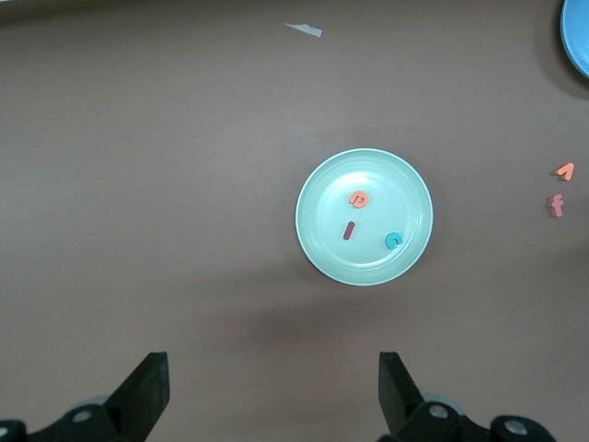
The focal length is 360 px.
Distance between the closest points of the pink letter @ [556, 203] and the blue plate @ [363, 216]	184 millimeters
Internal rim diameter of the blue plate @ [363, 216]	186 millimeters
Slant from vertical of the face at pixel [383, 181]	82 degrees
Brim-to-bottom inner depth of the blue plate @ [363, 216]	19 millimeters
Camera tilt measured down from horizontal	86 degrees
